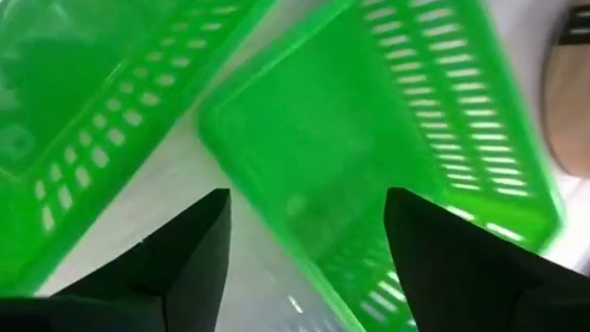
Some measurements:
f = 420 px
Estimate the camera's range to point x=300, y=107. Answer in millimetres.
It's roughly 184 mm from the lens.
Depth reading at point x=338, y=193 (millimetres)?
204 mm, roughly.
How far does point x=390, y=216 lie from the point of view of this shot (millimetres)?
The depth is 109 mm.
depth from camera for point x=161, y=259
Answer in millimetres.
Looks like 69 mm.
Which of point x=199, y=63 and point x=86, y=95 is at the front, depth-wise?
Point x=199, y=63 is in front.
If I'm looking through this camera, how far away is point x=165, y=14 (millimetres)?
It's 145 mm away.
